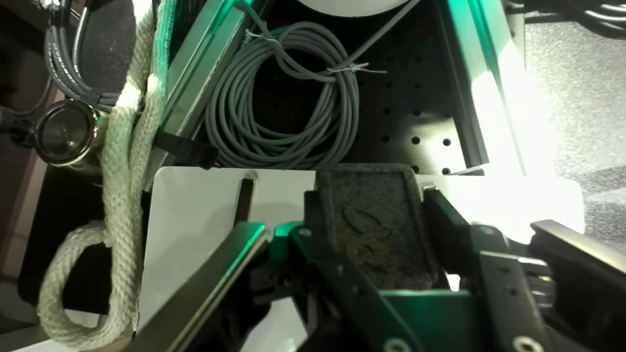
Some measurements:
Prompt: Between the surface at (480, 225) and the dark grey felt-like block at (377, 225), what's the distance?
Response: 0.040 metres

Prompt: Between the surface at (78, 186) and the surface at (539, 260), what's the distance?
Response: 0.372 metres

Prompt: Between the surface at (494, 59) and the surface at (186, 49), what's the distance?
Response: 0.254 metres

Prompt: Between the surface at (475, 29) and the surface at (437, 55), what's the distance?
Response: 0.035 metres

